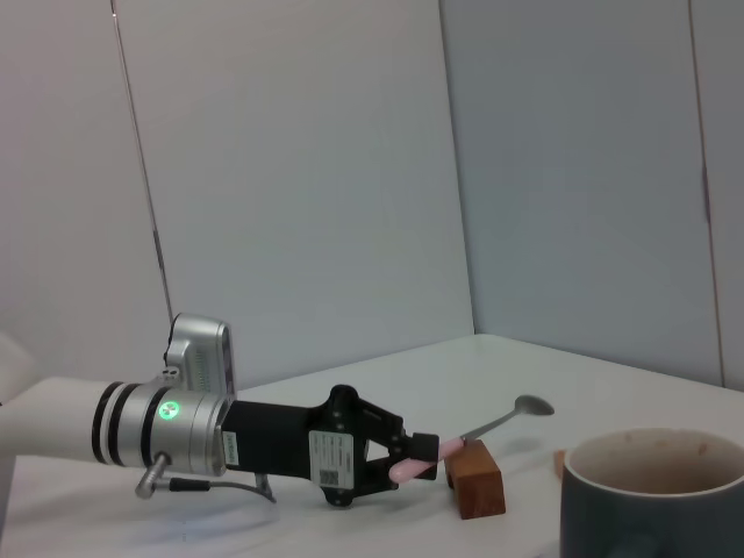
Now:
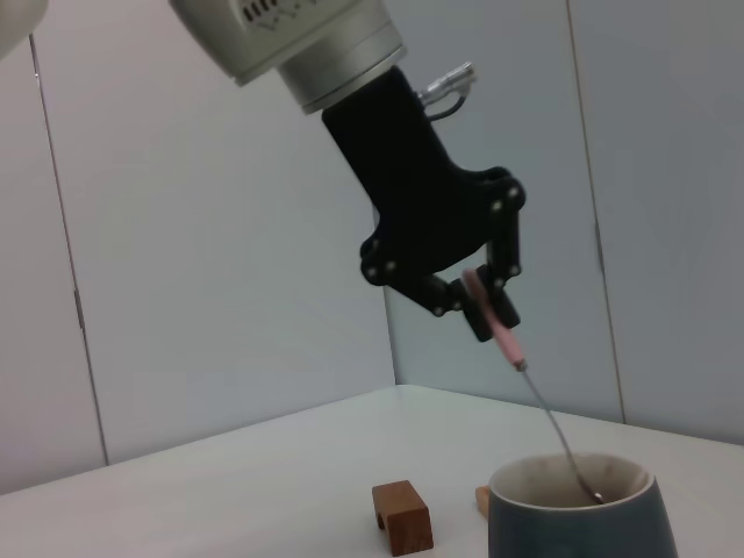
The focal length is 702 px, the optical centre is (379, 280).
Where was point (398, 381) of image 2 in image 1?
[476, 329]
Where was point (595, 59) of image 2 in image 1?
out of view
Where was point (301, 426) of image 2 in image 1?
[376, 371]
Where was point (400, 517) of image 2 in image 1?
[471, 480]
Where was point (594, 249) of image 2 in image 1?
[699, 195]
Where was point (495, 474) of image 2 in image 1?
[572, 447]
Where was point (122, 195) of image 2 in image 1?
[200, 134]
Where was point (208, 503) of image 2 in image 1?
hidden
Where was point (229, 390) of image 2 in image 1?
[305, 332]
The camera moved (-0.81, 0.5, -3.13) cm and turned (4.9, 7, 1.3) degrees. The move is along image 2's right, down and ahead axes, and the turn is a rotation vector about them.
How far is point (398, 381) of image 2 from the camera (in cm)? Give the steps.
Match in image 1: (476, 329)
Lens distortion: small
Corrected for the turn = (476, 329) rotated by (-4.9, -7, -1.3) degrees = (392, 388)
Parallax in y = 388 - 381 = 7 px, too small to triangulate
Depth by eye ≈ 103.2 cm
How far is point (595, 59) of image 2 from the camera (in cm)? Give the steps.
Match in image 1: out of view, so can't triangulate
Depth by eye ≈ 67.9 cm
